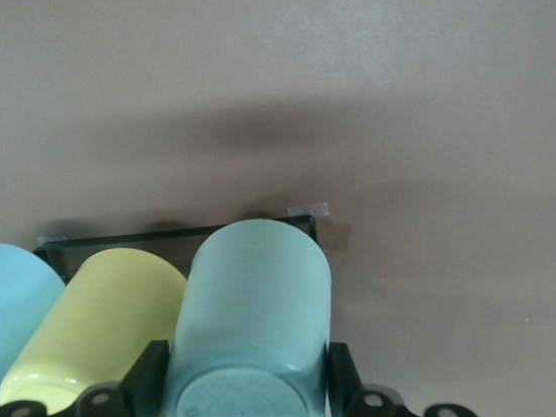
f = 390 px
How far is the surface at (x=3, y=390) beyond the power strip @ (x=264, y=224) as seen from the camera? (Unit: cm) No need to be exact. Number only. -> not in frame
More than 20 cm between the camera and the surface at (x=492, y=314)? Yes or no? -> yes
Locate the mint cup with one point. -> (x=252, y=328)
